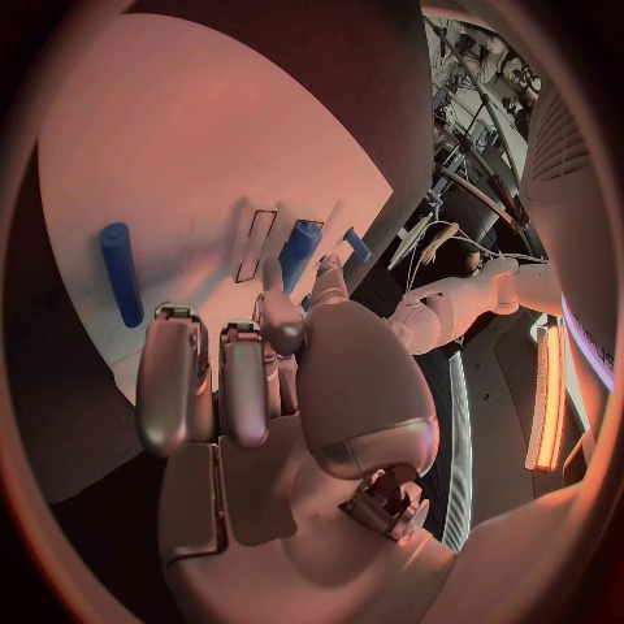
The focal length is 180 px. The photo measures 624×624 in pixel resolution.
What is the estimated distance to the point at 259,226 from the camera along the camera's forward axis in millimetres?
112

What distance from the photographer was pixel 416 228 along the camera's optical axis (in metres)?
1.274

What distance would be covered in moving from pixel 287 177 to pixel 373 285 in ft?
7.079

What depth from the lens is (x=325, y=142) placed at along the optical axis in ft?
0.364

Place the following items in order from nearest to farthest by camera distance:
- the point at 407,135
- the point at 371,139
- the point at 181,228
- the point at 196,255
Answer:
the point at 181,228 → the point at 196,255 → the point at 371,139 → the point at 407,135

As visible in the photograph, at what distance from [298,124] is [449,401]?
2741mm

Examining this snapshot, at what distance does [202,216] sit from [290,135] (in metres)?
0.068

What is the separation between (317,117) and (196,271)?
12.0cm

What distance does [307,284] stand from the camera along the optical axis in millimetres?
273

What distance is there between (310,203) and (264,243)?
5.8cm

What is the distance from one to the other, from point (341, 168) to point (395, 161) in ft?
0.454

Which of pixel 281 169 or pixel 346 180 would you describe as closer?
pixel 281 169

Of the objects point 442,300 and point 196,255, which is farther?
point 442,300

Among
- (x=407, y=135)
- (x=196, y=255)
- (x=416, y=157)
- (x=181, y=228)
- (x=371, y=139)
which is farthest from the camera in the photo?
(x=416, y=157)

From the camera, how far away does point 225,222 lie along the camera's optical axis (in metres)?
0.103

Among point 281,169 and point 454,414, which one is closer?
point 281,169

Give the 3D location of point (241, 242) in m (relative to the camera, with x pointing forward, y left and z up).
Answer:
(0.115, 0.047, 0.039)

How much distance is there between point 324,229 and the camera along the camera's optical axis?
0.635 ft

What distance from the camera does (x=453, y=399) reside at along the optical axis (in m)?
1.777

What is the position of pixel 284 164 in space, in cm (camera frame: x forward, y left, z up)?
(10.3, 1.6, 8.0)

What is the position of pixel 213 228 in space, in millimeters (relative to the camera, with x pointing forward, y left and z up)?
(98, 60, 43)

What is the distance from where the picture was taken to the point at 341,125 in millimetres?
107

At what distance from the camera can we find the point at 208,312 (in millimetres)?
148
